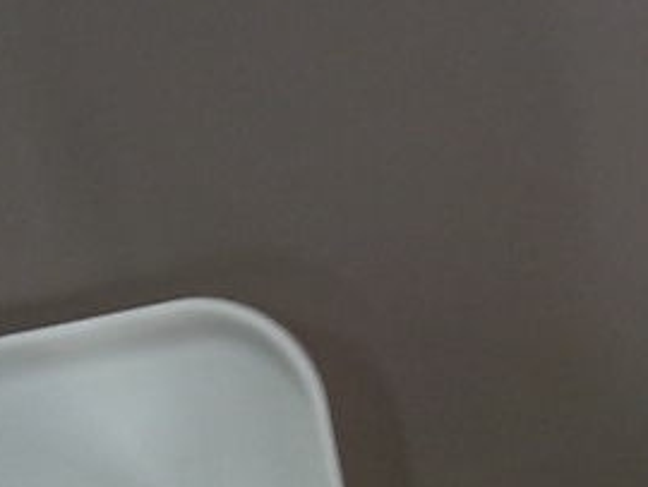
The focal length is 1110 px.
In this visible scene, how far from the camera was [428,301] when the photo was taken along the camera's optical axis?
0.29 m

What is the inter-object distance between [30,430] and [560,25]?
0.606 ft

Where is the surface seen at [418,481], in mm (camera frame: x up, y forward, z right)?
(-64, 293, 25)

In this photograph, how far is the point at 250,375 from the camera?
0.989 feet

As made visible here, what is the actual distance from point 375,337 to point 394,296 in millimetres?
12

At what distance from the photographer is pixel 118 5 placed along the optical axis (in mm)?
310

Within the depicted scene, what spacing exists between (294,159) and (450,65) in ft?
0.16

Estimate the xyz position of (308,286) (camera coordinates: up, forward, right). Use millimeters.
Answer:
(-12, 299, -4)

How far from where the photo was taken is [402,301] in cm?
29.2

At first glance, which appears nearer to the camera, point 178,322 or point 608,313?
point 608,313

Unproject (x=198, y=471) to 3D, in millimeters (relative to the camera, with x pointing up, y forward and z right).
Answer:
(-63, 308, -35)

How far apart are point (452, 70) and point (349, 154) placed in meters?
0.04

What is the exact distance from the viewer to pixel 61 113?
1.038 ft

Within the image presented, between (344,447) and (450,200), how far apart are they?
0.238 feet

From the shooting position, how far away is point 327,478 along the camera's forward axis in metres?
0.30

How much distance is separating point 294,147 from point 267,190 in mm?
14

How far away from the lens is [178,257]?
1.013ft

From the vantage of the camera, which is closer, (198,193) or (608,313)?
(608,313)

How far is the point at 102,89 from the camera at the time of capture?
31.3 cm

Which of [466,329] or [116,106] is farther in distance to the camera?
[116,106]

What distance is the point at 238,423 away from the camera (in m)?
0.30
